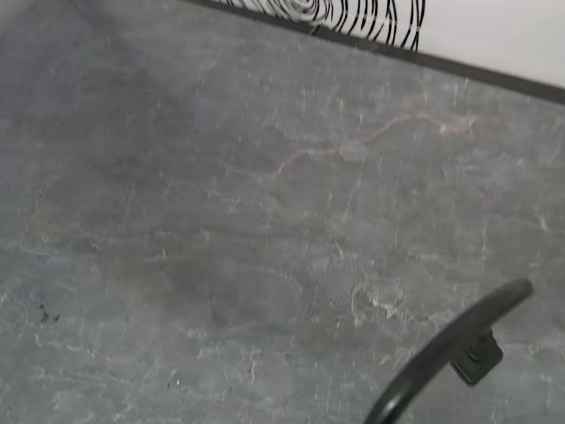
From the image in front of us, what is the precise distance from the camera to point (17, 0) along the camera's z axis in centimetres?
69.0

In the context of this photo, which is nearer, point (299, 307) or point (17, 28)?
point (299, 307)

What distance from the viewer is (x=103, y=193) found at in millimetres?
440

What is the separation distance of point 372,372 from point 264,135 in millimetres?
233

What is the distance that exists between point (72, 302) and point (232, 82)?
0.25 metres

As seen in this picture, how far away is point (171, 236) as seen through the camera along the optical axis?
0.39 m

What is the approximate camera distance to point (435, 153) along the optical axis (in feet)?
1.13

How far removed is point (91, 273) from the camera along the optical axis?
0.40 metres

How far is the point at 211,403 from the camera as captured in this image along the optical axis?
1.034 ft

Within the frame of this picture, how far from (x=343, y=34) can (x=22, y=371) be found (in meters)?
0.43

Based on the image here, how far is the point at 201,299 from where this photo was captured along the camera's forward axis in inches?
13.96

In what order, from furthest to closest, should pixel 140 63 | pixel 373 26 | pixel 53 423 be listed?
pixel 140 63 → pixel 373 26 → pixel 53 423

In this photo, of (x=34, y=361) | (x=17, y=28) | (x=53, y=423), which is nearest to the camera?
(x=53, y=423)

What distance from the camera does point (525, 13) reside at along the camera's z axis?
32.6 centimetres

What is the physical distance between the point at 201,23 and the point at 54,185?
0.23 m

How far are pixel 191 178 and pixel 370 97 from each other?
189 millimetres

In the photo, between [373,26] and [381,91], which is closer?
[381,91]

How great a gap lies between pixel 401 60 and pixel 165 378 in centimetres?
34.3

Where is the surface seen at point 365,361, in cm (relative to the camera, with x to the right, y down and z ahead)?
(6.2, 10.2, 29.0)

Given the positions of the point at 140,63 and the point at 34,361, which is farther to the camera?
the point at 140,63

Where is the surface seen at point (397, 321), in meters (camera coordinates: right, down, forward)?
(0.087, 0.077, 0.295)

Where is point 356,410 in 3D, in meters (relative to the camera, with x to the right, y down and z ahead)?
(0.053, 0.129, 0.279)

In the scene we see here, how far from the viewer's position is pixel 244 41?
0.48m
